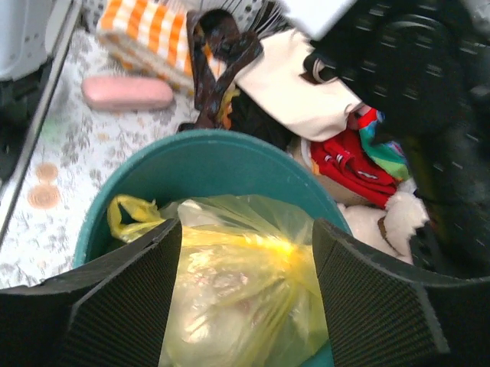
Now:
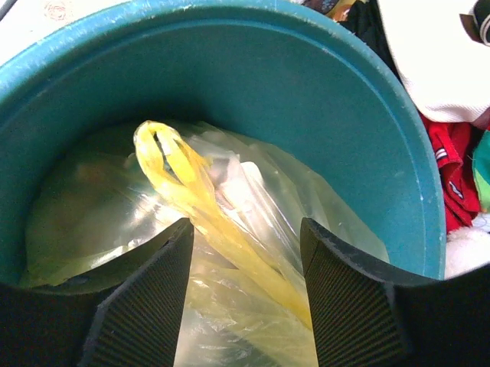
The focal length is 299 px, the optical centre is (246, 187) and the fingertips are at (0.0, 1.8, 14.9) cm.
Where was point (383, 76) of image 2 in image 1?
[244, 139]
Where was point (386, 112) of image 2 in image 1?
[259, 153]
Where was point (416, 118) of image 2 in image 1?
[276, 150]
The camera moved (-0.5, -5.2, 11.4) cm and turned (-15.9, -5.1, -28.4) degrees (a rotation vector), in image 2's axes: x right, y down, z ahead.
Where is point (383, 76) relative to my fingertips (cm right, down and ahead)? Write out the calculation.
Match in image 1: (244, 139)
Lens distortion: small
With the camera's turn undone = (244, 139) rotated by (15.9, 5.1, 28.4) degrees = (318, 63)
Parallax in x = 318 - 383 = -65 px
Pixels from centre = 318 - 246 = 72 px
Depth = (focal length * move right - pixels from centre * move ahead) / parallax = (299 * (-0.5) - 72 * 11.4) / (-65) = (-149.5 - 820.8) / (-65) = -970.3 / (-65) = 14.9 cm
Right of the camera ~ 7.0 cm
Down from the camera ~ -5.6 cm
From the fingertips = (right, down, depth) - fingertips = (7.0, -5.6, 14.9) - (0.0, 1.8, 14.9) = (7.0, -7.4, 0.0) cm
Would closing now pinch that exact spot? no
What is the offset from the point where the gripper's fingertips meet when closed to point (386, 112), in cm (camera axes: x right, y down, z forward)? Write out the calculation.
Match in image 1: (259, 153)
Lens distortion: small
With the camera's turn undone = (259, 153) rotated by (15.9, 5.1, 28.4) degrees = (324, 85)
Parallax in x = 324 - 386 = -62 px
Pixels from centre = 324 - 246 = 78 px
Depth = (focal length * move right - pixels from centre * move ahead) / parallax = (299 * (-0.5) - 78 * 11.4) / (-62) = (-149.5 - 889.2) / (-62) = -1038.7 / (-62) = 16.8 cm
Right of the camera ~ 8.0 cm
Down from the camera ~ -4.3 cm
From the fingertips = (right, down, depth) - fingertips = (8.0, -4.3, 16.8) - (0.0, 1.8, 14.9) = (8.0, -6.1, 1.9) cm
Would closing now pinch that exact spot? no
